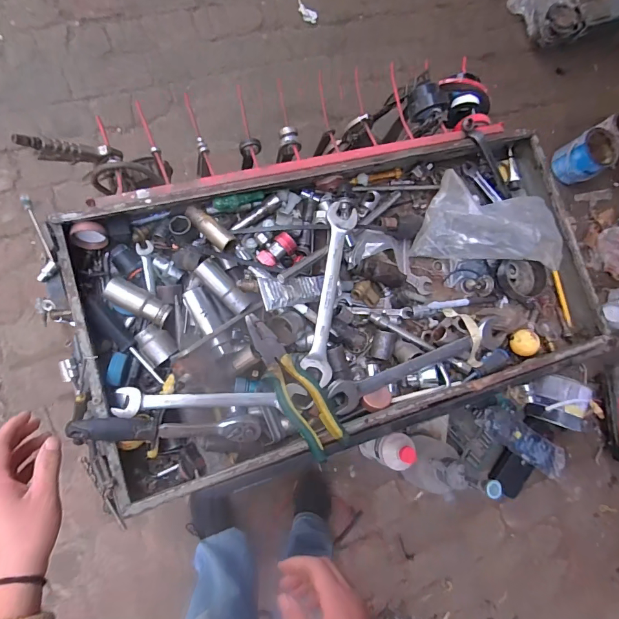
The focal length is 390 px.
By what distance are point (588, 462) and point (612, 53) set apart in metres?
1.56

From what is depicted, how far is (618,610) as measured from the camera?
4.395 ft

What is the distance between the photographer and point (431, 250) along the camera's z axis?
0.59 metres

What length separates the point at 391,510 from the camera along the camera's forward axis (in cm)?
118.7

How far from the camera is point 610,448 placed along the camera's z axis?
1.38m

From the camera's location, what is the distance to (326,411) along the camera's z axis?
18.38 inches

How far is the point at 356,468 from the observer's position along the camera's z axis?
119.0 cm

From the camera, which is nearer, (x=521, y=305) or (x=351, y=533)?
(x=521, y=305)

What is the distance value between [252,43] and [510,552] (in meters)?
1.88

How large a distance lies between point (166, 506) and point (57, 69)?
4.284ft

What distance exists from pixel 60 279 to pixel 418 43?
144.5 cm

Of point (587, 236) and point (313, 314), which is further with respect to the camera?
point (587, 236)

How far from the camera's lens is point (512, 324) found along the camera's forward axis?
57.3cm

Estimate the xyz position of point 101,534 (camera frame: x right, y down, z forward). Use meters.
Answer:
(-0.556, 0.601, 1.041)

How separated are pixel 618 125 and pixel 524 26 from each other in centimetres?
51.7

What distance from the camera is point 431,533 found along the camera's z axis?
1.22 m

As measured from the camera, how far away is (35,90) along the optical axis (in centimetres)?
112.6

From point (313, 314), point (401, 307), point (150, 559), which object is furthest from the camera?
point (150, 559)

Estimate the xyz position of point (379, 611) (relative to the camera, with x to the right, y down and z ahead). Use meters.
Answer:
(0.205, 0.883, 1.136)

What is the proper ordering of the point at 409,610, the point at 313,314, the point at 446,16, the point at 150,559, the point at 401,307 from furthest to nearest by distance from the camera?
the point at 446,16
the point at 409,610
the point at 150,559
the point at 401,307
the point at 313,314

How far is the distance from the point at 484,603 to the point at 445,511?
1.060 ft

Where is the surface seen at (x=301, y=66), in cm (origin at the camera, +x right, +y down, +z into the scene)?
(-2.7, -81.8, 131.0)
